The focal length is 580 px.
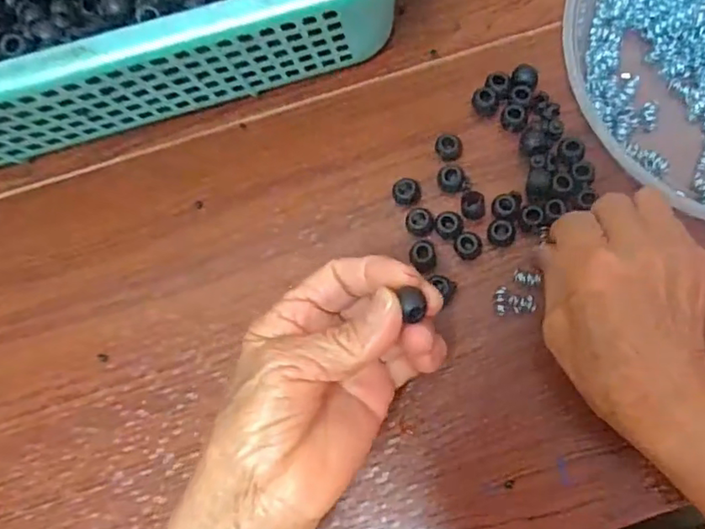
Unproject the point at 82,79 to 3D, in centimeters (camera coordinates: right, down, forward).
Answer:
(-12.4, -8.7, 31.1)

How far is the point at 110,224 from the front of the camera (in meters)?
0.36

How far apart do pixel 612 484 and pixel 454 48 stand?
0.27m

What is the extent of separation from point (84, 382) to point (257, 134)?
168 mm

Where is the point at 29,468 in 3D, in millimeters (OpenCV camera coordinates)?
(-165, 109, 339)

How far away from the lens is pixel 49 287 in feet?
1.18

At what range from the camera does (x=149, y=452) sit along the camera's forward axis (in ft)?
1.07

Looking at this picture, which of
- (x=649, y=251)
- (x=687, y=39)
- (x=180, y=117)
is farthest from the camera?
(x=180, y=117)

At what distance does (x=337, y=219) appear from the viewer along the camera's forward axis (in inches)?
13.51

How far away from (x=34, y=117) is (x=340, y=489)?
244mm

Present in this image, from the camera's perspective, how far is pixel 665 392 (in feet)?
0.71

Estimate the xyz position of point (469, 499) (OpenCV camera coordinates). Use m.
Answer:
(0.061, 0.121, 0.285)

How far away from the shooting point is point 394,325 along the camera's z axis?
9.56 inches

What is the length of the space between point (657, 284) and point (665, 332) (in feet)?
0.07

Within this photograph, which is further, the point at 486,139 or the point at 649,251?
the point at 486,139

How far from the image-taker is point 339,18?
30.5cm

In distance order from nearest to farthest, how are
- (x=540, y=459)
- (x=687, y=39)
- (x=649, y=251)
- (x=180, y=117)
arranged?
(x=649, y=251), (x=540, y=459), (x=687, y=39), (x=180, y=117)

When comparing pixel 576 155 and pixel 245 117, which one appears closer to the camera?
pixel 576 155

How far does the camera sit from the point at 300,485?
0.24 metres

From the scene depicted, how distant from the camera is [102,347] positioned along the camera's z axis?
346mm

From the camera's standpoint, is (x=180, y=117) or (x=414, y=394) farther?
(x=180, y=117)

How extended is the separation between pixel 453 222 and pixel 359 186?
0.208ft
